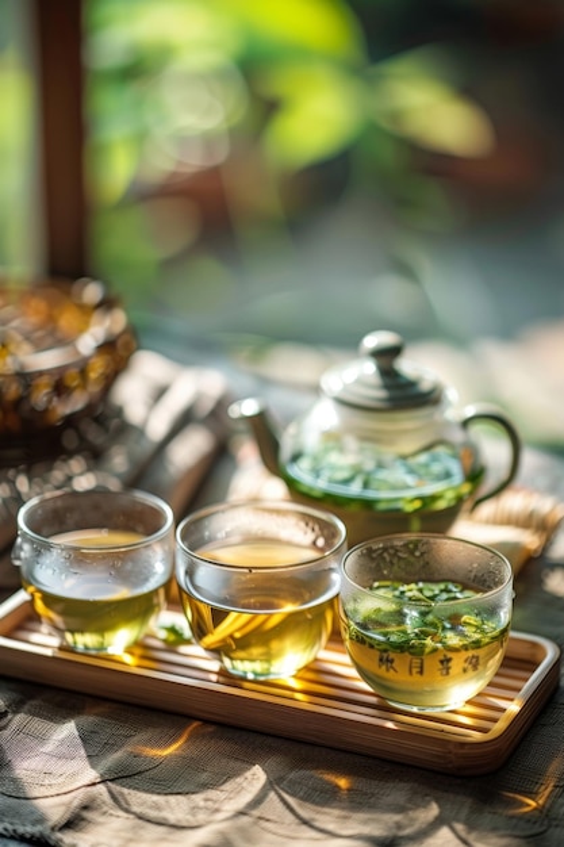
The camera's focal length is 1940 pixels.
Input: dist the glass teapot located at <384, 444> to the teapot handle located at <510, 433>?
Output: 81 millimetres.
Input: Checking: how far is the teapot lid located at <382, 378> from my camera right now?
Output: 1032 millimetres.
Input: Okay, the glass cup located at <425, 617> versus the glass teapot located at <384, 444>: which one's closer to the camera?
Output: The glass cup.
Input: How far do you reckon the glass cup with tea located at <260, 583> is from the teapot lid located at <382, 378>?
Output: 175 millimetres.
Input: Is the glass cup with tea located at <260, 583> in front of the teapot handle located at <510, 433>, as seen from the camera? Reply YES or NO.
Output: YES.
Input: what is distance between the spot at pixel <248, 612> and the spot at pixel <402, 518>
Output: 141 millimetres.
